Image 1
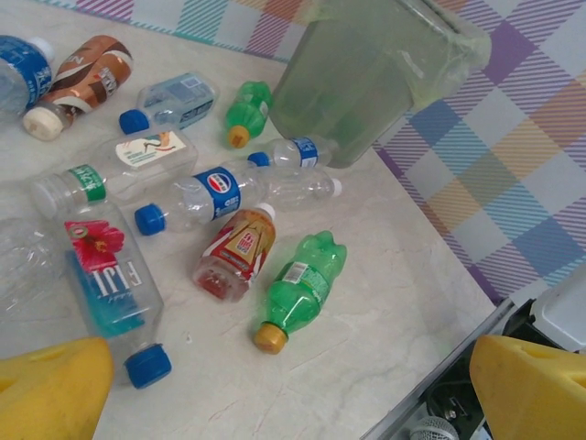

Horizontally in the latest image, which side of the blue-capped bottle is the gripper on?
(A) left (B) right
B
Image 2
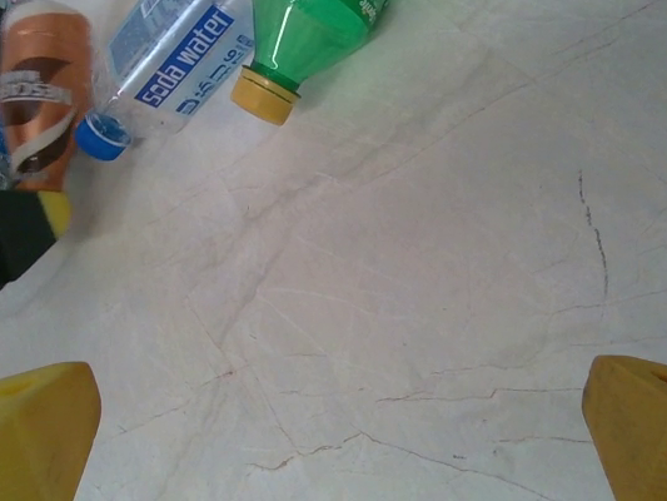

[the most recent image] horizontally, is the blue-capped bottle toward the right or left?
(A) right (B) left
B
